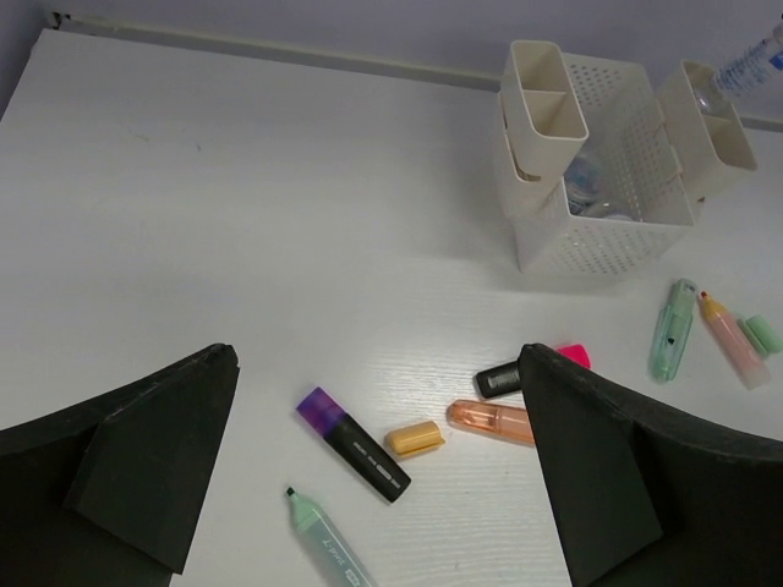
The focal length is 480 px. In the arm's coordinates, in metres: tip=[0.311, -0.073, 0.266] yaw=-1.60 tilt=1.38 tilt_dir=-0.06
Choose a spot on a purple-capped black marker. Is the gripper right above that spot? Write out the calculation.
Purple-capped black marker: at (338, 428)
Spot straight below the gripper: (334, 472)
Offset right in the image ≈ 0.000 m
Offset up in the image ≈ 0.030 m
Image right, in the arm's axes = (cos(yaw), sin(yaw)) = (cos(-1.60), sin(-1.60)) = (-0.029, -1.000)
Image up, in the arm's axes = (-sin(yaw), cos(yaw)) = (1.000, -0.029)
Move = offset right * image right + offset up * image up = 0.000 * (-0.029, -1.000) + 0.030 * (1.000, -0.029) = (0.030, -0.001) m
New position = tip + move = (0.311, -0.073) + (0.030, -0.001) = (0.341, -0.074) m
Distance to move = sqrt(0.030^2 + (-0.001)^2) = 0.030 m
Lined up (within 0.02 m)? 0.030 >= 0.02, so no
